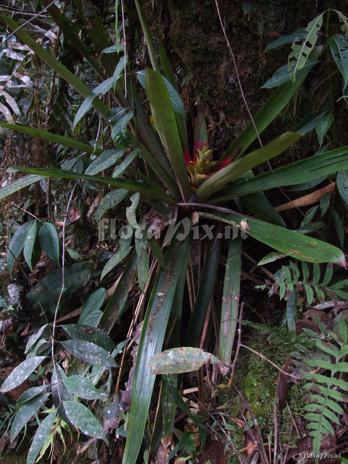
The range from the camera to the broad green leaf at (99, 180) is 0.574 meters.
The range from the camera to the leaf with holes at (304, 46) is 0.560 meters.
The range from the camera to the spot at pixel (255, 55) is 0.739 meters.
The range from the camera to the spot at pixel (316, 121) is 0.668 meters.
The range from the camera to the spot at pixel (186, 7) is 0.757 meters.
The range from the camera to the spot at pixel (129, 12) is 0.842 meters.
